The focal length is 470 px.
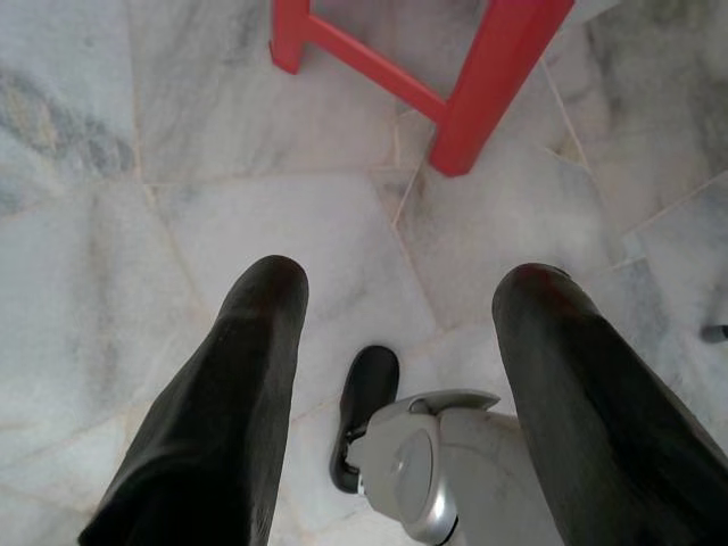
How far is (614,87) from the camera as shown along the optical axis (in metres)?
0.731

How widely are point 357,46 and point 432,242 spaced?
28.2 cm

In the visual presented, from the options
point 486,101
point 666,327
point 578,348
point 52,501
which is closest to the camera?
point 578,348

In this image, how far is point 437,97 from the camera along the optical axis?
0.548m

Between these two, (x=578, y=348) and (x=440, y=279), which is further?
(x=440, y=279)

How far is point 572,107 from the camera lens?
71.9 cm

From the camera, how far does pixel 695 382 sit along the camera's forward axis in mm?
697

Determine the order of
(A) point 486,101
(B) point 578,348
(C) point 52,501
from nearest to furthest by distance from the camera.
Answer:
1. (B) point 578,348
2. (A) point 486,101
3. (C) point 52,501

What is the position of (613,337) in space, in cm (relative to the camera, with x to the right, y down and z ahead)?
(4.0, 1.0, 7.4)

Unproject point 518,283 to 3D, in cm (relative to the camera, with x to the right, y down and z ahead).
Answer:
(3.3, 0.2, 9.8)

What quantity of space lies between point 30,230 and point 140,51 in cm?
29.6

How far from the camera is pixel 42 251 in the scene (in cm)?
63.1

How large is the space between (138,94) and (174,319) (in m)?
0.326

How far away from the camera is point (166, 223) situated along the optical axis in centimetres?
64.6

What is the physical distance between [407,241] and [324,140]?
0.627 ft

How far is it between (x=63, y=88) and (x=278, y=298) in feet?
2.458

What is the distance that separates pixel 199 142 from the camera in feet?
2.165

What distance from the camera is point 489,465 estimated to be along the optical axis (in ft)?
0.738

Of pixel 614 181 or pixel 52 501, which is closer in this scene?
pixel 52 501

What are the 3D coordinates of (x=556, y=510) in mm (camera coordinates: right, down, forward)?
(31, 39, 75)

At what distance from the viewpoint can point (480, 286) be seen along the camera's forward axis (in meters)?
0.678

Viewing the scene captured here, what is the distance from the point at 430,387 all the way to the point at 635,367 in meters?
0.610

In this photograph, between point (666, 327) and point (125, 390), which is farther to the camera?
point (666, 327)
